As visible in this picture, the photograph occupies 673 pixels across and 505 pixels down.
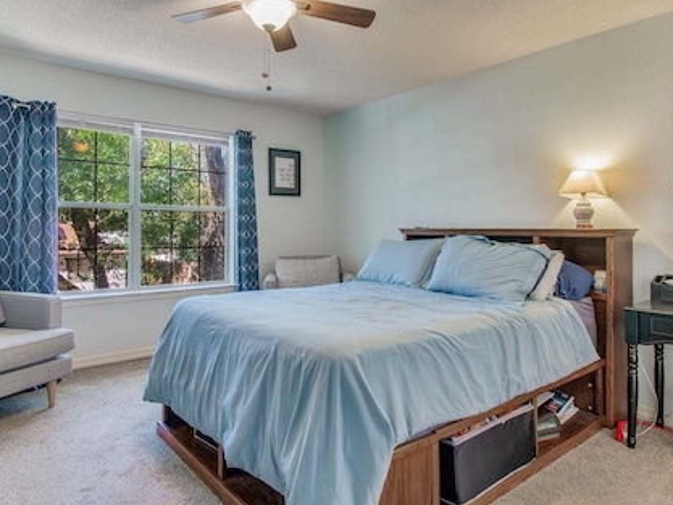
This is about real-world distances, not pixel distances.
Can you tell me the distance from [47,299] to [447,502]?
2.80m

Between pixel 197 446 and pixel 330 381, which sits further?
pixel 197 446

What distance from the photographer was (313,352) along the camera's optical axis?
172 cm

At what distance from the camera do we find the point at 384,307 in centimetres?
253

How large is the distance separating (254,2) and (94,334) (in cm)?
317

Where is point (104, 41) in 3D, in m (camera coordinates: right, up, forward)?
(-1.60, 1.46, 3.24)

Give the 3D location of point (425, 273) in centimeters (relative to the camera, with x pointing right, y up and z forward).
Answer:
(62, -14, 333)

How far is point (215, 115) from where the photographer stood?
4.68 meters

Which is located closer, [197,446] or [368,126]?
[197,446]

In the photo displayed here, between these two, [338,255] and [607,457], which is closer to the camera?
[607,457]

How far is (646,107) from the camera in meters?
2.88

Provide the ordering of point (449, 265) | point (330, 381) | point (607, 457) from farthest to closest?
point (449, 265) → point (607, 457) → point (330, 381)

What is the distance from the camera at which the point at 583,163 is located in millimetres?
3215

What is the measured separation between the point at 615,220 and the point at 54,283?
4091mm

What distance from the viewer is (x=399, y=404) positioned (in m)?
1.70

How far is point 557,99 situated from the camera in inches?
131

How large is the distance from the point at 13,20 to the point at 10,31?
231mm

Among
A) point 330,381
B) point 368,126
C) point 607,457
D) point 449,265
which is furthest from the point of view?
point 368,126

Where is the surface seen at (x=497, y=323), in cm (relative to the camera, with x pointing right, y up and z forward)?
(75, -32, 222)

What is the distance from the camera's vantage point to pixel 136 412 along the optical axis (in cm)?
313

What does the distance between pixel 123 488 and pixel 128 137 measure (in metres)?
3.07

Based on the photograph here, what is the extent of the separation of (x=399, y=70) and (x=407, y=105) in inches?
26.9

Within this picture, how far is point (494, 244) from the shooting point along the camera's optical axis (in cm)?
301
